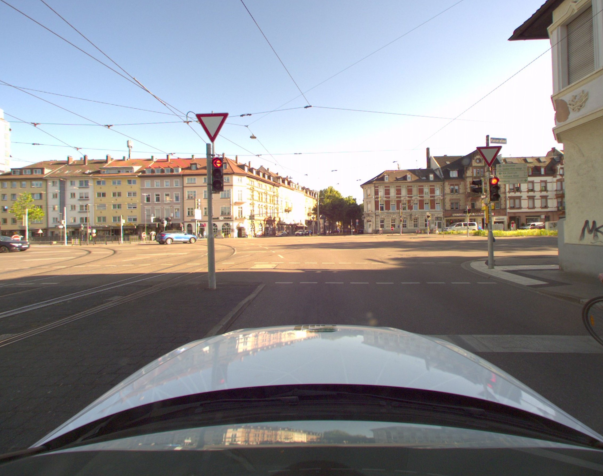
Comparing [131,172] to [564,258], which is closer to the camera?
[564,258]

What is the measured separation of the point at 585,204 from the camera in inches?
261

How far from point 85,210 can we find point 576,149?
3062 inches

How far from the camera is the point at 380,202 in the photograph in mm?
56678

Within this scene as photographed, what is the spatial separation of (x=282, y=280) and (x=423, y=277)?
4.18 m

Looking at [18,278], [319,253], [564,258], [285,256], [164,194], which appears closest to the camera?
[564,258]

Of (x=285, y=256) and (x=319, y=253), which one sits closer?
(x=285, y=256)

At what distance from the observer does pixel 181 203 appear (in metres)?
59.2

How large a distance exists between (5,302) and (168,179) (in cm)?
6022

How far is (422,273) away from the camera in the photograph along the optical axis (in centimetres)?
820

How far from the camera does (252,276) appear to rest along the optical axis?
8.03 m

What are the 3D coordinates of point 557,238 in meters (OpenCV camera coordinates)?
(7.64, 0.02, 7.41)

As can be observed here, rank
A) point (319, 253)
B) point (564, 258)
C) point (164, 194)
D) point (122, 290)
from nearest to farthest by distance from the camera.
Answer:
point (122, 290)
point (564, 258)
point (319, 253)
point (164, 194)

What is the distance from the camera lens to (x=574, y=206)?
6.95m

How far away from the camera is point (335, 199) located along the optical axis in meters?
71.7

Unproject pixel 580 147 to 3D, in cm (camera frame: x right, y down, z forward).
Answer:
(754, -240, 657)

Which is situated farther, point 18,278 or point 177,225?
point 177,225

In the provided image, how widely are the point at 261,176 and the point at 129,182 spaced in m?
30.6

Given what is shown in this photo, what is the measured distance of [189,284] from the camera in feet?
23.0

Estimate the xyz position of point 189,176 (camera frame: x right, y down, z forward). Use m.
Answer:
(-24.99, -13.83, 58.82)

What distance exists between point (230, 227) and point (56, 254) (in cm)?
3976

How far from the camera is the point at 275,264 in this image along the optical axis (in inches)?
403

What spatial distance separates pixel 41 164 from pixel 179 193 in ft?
126
